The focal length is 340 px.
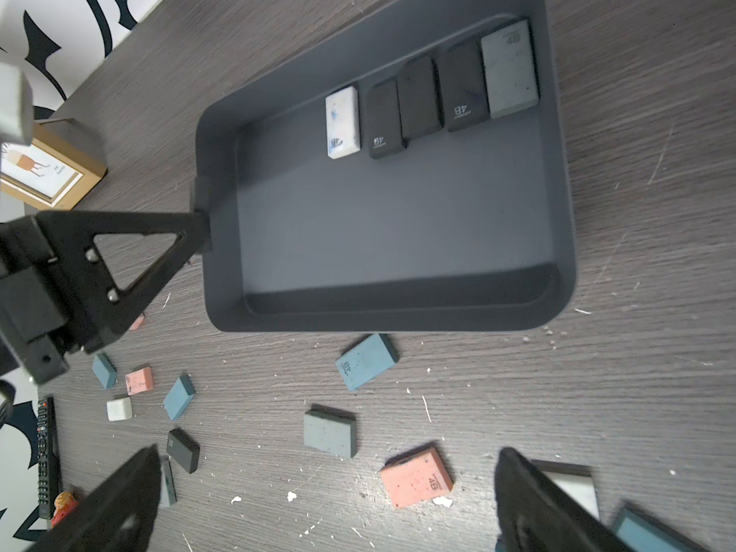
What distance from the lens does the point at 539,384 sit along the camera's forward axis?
0.215m

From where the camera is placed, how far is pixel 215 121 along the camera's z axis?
30.3cm

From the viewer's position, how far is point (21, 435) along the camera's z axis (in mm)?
583

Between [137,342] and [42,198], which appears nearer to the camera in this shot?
[137,342]

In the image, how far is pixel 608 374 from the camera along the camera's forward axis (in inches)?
7.88

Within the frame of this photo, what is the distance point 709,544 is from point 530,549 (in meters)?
0.173

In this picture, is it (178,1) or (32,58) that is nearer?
(178,1)

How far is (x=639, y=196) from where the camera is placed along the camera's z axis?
0.193 meters

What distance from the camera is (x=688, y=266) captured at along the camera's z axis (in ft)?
0.606

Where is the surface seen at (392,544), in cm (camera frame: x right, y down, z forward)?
(1.7, 18.4, 26.1)

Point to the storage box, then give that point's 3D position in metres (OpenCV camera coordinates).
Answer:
(390, 213), at (0.015, -0.043, 0.255)

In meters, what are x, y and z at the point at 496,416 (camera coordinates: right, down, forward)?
(0.079, 0.082, 0.227)

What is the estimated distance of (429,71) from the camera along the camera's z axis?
9.05 inches

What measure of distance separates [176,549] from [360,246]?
1.330 feet

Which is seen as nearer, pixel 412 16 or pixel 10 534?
pixel 412 16

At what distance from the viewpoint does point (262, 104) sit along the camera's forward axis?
0.287 m

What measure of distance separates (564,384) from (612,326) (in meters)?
0.039

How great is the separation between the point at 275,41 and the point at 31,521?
2.862 ft

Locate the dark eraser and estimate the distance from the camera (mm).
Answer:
(386, 119), 245 mm
